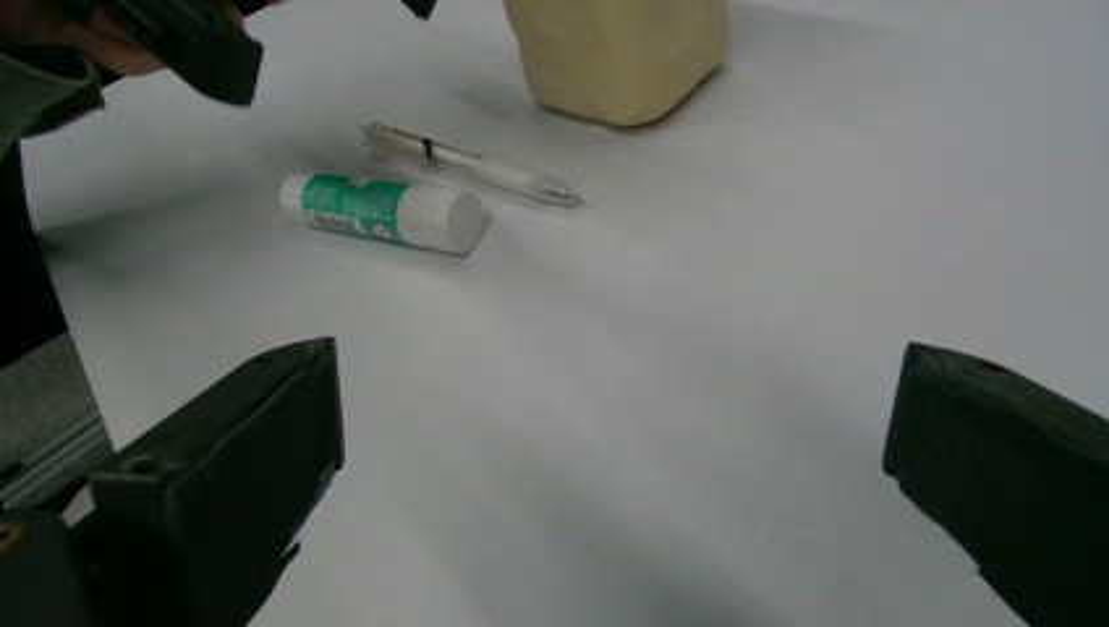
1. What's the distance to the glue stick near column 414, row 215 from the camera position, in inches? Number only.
9.0
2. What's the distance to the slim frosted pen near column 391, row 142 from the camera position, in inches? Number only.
11.6
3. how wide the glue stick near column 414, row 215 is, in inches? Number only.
1.0
